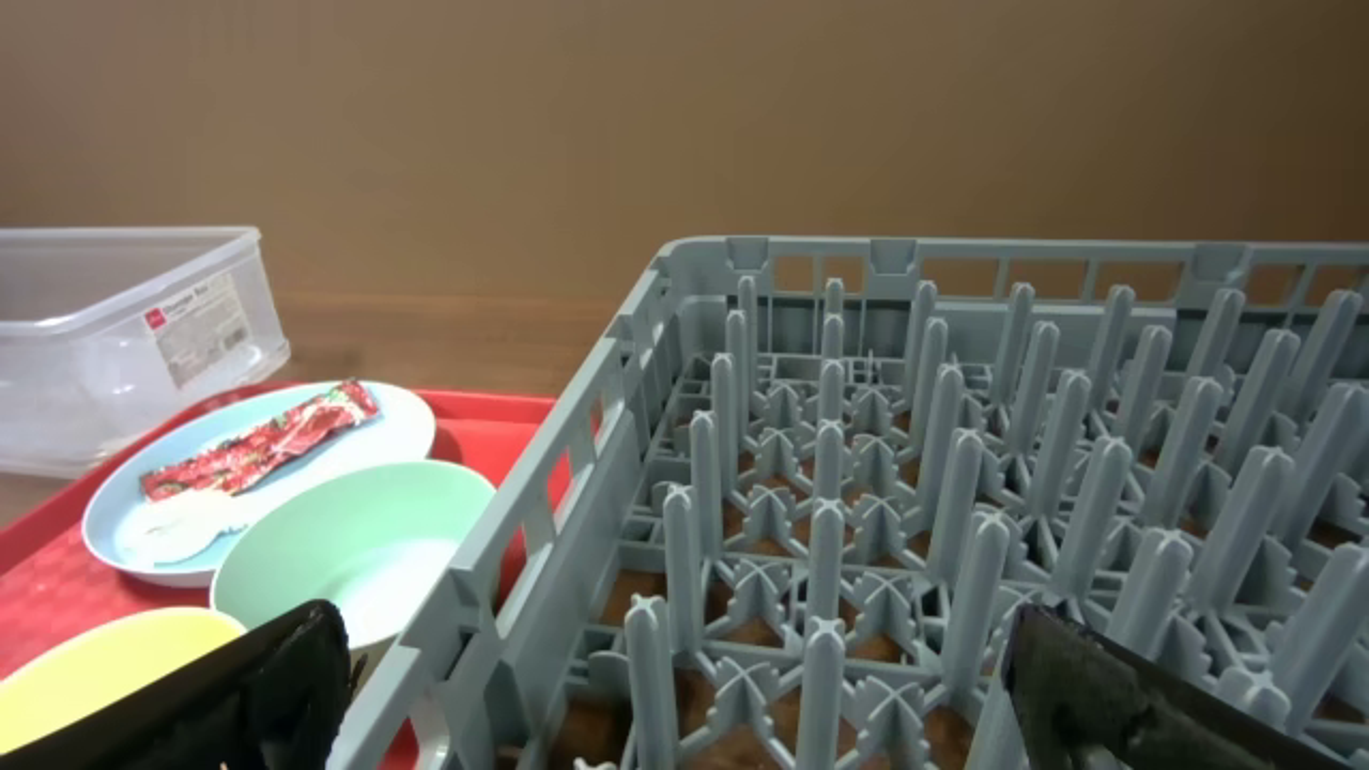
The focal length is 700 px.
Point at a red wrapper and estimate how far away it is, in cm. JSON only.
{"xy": [229, 467], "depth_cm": 41.1}
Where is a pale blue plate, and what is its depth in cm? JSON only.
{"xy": [392, 439], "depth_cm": 43.9}
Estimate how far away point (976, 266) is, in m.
0.470
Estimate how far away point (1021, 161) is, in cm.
53.0
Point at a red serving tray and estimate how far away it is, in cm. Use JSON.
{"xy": [65, 595], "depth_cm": 34.2}
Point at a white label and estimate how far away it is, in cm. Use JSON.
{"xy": [197, 321], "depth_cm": 48.3}
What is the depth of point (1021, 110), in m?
0.514
